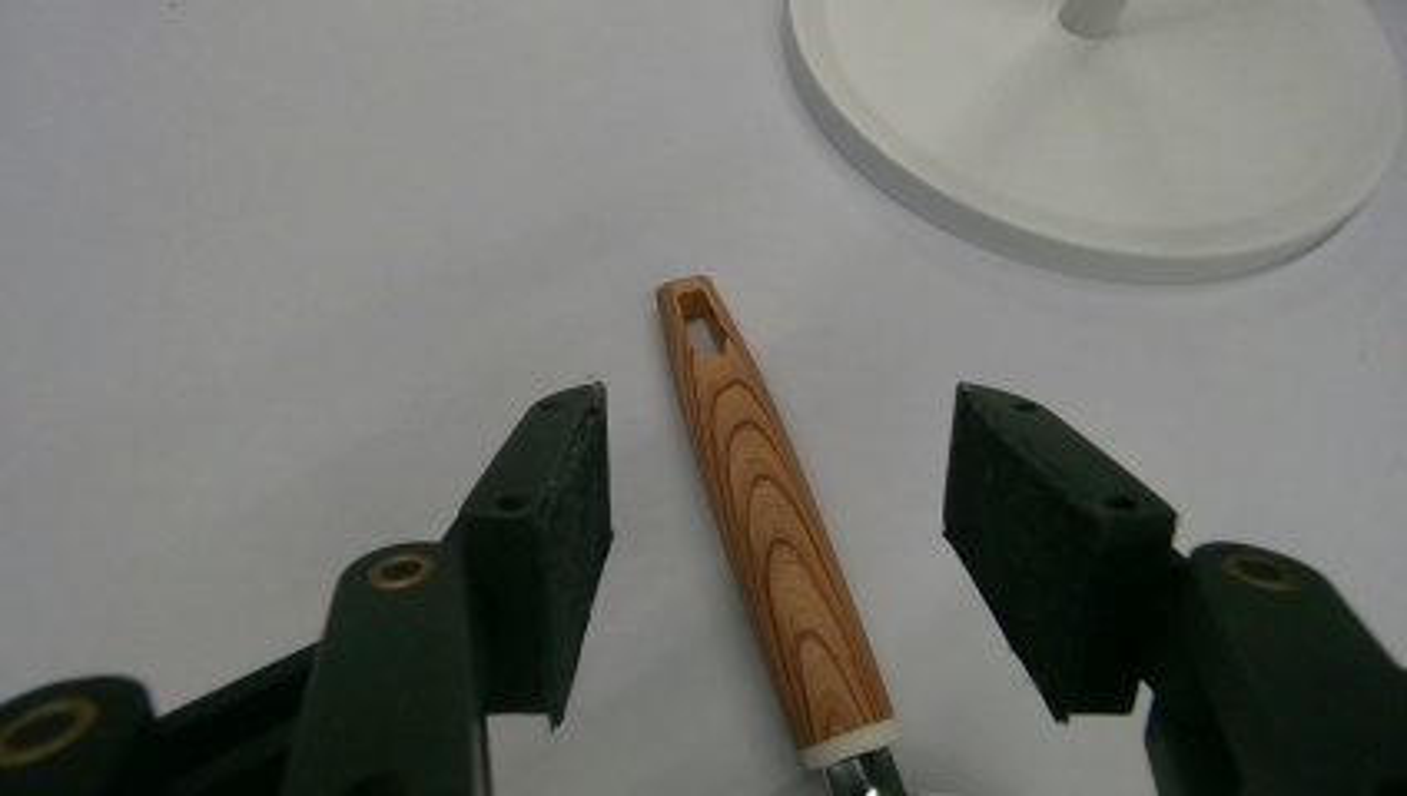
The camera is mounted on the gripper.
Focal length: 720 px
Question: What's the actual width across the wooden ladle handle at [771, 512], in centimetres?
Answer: 2.1 cm.

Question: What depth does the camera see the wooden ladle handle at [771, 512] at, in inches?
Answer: 6.1 in.

